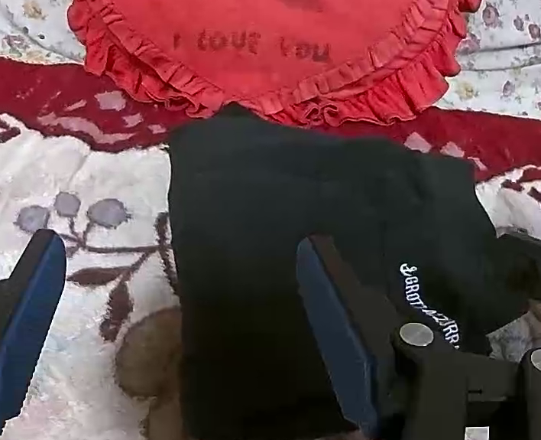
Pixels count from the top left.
(1) Depth to pixel 298,324, please. [centimetres] Leave out the unit.
Solution: 20.7
(2) Work out how far pixel 121,387 is from pixel 461,135. [centimetres] Leave out the unit.
Solution: 34.7
(3) please estimate depth for pixel 461,135
[centimetres] Leave out the unit.
Solution: 40.5
(4) how far is it pixel 237,79 to pixel 63,406
[centimetres] Leave out the unit.
Solution: 28.2
(5) Check which of pixel 63,406 and pixel 237,79 is farther from the camera.
Solution: pixel 237,79
(6) At what distance from the camera does pixel 121,387 appear in centimetres? Leave out the unit.
Solution: 22.4
